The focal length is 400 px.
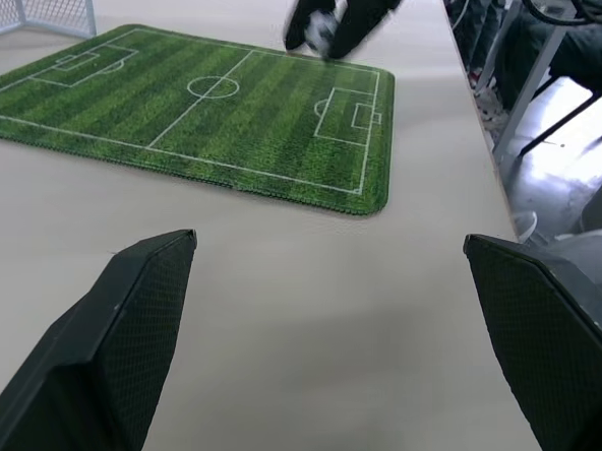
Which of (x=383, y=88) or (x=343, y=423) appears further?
(x=383, y=88)

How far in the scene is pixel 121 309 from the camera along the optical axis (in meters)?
0.063

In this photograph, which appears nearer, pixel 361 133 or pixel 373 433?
pixel 373 433

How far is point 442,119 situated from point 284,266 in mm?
180

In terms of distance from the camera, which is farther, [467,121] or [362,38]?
[467,121]

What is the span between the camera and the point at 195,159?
0.192 meters

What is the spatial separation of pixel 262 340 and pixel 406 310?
0.051m

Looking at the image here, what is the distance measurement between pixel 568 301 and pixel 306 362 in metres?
0.073

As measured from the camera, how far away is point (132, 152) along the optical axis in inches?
7.51

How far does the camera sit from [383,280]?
5.87 inches

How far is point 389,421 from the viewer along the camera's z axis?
10.9 centimetres

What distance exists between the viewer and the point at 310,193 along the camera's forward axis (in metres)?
0.183

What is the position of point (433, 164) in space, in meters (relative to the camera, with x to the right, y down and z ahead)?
(0.073, -0.034, 0.221)

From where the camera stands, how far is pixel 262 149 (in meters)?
0.206

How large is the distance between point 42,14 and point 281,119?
0.231 meters

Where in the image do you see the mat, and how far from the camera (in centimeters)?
[190,107], 23.5 centimeters

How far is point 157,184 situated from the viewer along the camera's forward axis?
178 mm

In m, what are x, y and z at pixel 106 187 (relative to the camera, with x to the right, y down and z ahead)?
(-0.084, -0.017, 0.172)
